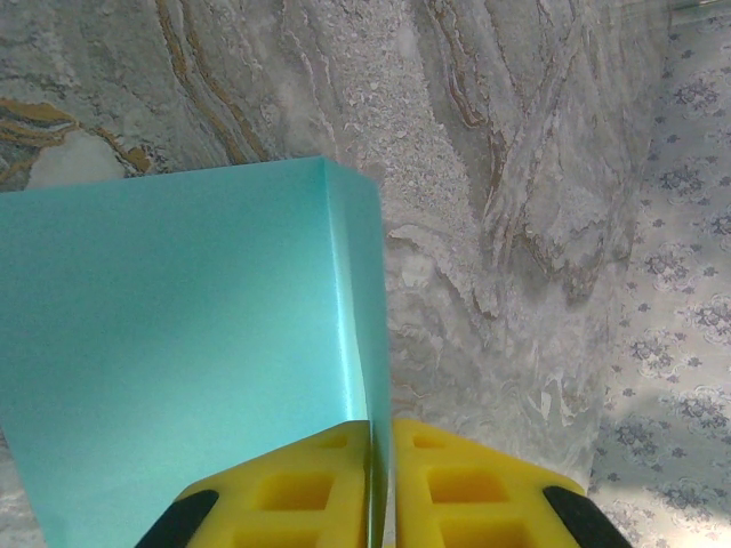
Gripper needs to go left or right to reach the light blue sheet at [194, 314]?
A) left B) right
A
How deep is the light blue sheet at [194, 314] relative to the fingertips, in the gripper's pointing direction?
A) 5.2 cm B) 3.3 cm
B
